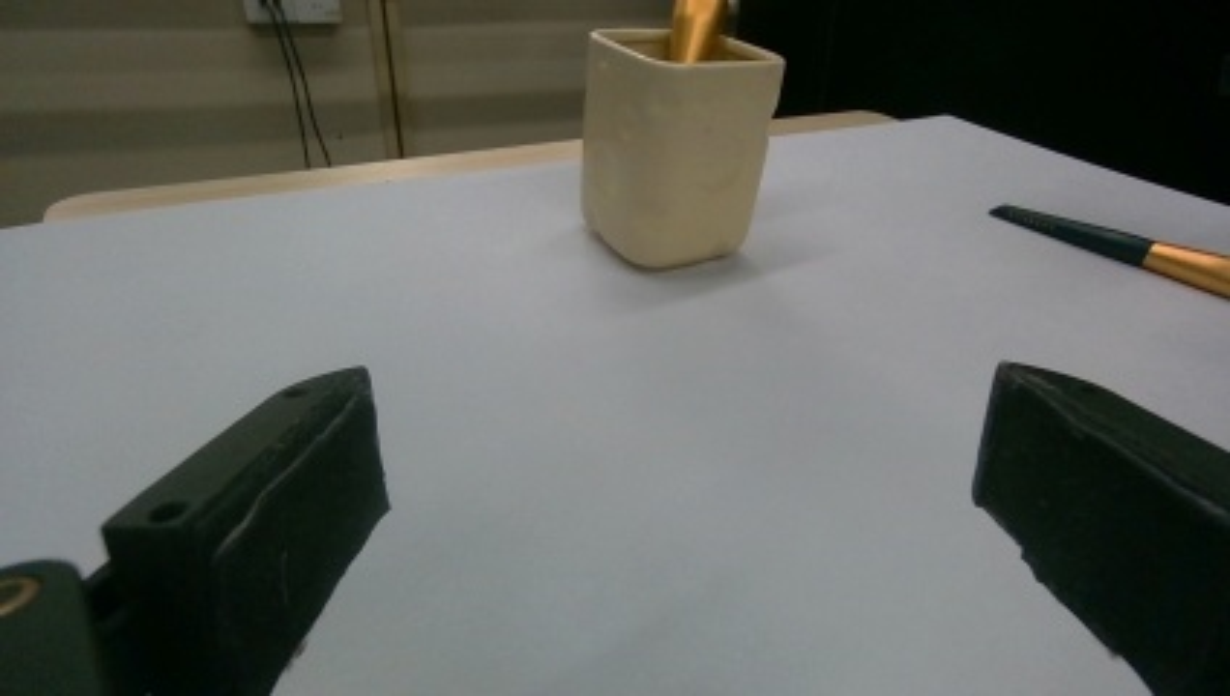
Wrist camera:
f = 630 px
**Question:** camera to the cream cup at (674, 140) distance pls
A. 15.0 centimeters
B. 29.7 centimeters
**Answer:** B.

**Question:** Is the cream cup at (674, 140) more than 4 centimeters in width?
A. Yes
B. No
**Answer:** A.

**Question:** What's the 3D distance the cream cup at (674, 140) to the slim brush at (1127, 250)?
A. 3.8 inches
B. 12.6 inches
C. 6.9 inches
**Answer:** B.

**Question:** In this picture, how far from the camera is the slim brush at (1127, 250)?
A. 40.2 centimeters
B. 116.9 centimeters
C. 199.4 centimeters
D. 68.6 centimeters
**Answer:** A.

